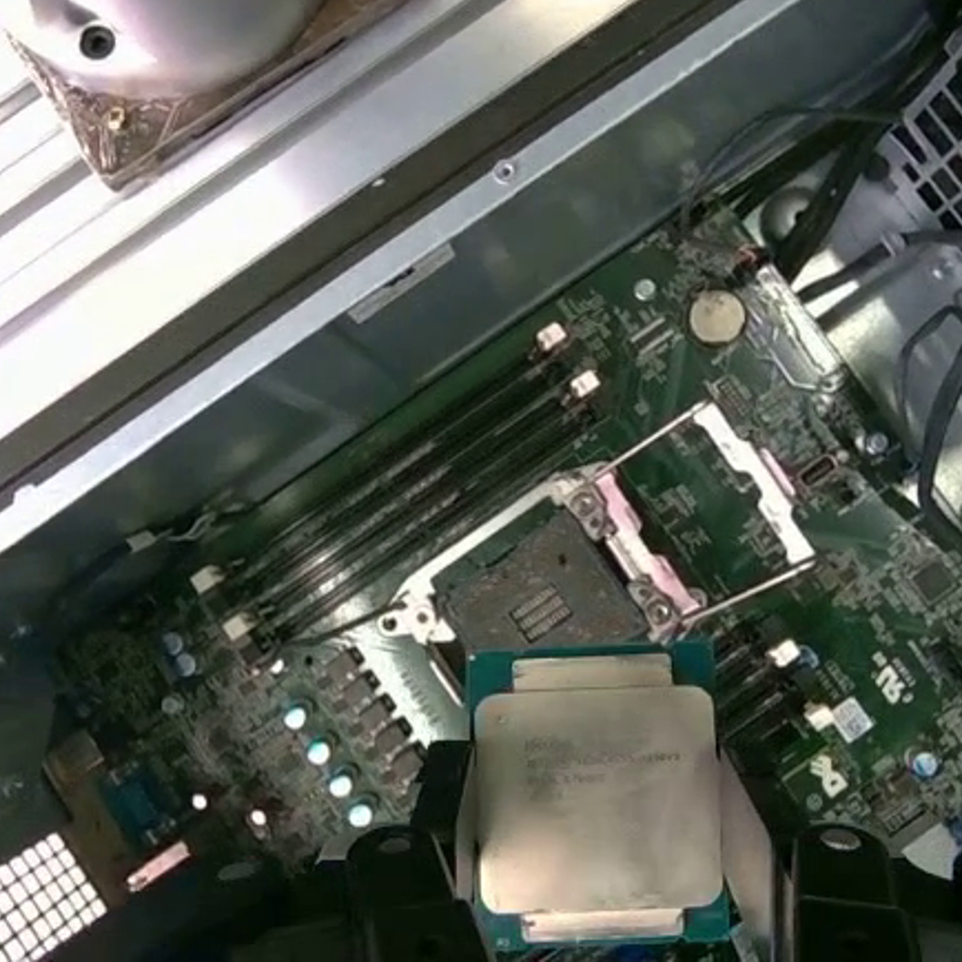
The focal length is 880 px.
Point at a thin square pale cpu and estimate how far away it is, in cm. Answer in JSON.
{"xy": [599, 783], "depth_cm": 15.4}
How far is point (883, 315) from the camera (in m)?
0.34
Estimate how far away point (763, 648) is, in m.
0.30
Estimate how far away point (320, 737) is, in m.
0.31
